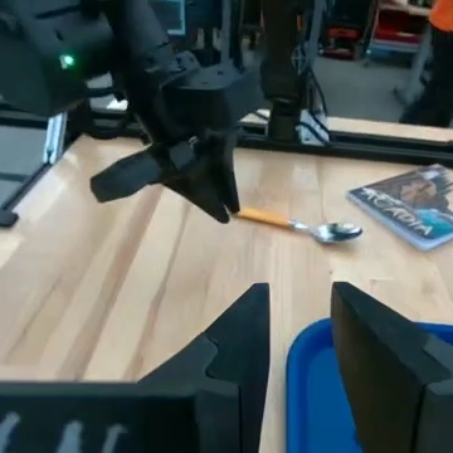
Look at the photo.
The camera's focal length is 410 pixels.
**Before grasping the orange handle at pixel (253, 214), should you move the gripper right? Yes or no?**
no

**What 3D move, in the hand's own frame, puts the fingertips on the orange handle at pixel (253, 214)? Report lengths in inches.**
left 0.8, then down 4.8, then forward 17.0

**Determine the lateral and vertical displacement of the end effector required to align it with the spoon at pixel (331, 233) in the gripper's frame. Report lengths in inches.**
right 3.2, then down 5.4

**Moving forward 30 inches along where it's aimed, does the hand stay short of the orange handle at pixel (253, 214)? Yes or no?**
no

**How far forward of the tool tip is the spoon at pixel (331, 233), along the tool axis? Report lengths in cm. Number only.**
39.9

